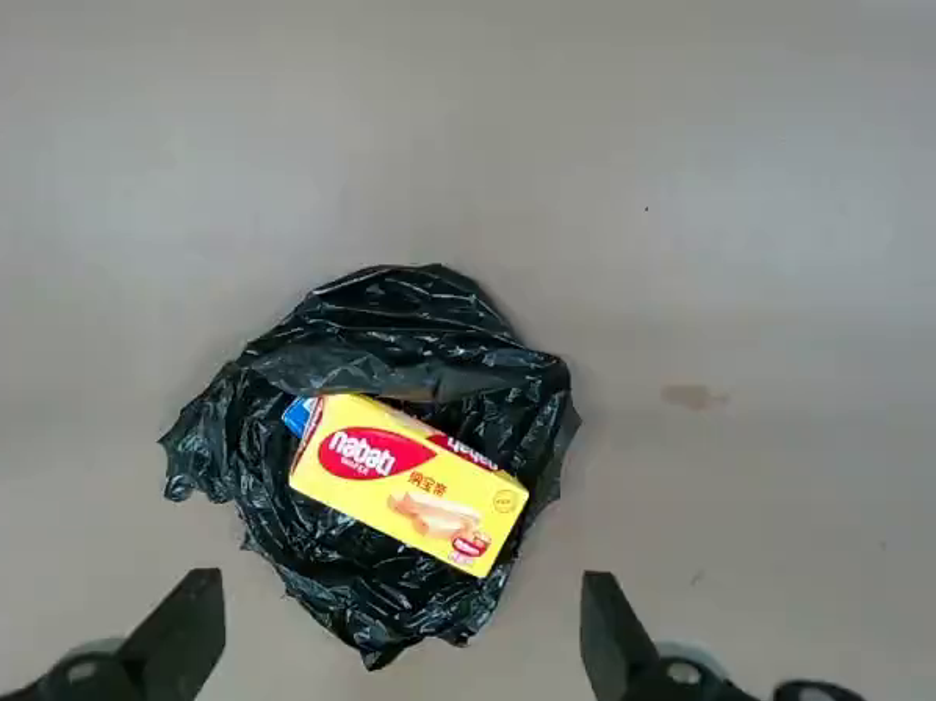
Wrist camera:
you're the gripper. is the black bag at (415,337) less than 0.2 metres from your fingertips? No.
